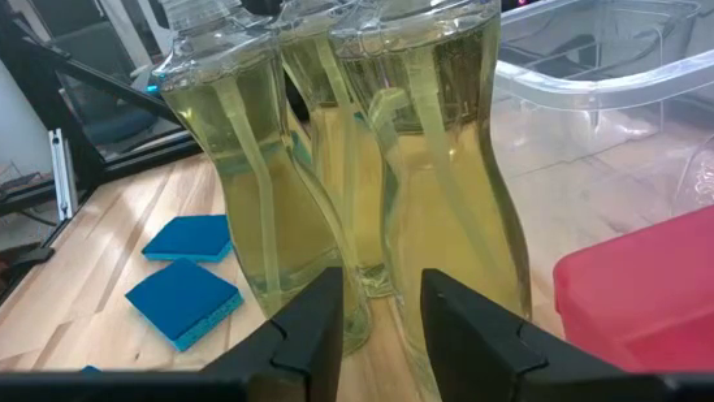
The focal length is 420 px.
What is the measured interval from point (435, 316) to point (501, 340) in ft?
0.082

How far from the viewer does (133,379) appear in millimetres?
34

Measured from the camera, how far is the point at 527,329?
0.071 metres

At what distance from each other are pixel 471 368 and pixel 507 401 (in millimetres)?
13

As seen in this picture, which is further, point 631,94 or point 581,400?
point 631,94

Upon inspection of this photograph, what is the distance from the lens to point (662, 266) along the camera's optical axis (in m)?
0.227

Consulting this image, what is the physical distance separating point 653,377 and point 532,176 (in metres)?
0.312

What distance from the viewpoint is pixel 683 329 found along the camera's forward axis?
0.205 meters

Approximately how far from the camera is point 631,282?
227 mm

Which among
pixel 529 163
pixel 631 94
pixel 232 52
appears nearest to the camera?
pixel 232 52

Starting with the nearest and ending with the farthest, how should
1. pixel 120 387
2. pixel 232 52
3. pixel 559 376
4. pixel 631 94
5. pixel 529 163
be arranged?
pixel 120 387 < pixel 559 376 < pixel 232 52 < pixel 631 94 < pixel 529 163

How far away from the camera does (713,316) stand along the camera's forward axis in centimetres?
20.7

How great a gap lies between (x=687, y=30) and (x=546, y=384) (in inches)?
19.84

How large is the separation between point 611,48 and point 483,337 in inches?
19.59

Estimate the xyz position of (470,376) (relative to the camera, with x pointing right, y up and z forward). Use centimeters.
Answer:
(2.0, -3.1, 7.5)

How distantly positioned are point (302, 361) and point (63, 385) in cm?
3.2

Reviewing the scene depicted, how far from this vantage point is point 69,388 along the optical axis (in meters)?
0.034

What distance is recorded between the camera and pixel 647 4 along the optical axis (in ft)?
1.432

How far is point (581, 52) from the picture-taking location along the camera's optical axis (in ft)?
1.513

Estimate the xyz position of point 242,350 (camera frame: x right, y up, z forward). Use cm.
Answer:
(-1.7, -2.3, 6.3)

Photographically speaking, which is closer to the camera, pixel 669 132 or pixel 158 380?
pixel 158 380

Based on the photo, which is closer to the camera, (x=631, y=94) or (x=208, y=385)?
(x=208, y=385)

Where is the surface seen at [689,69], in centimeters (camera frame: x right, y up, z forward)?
(17.3, 6.8, 22.6)
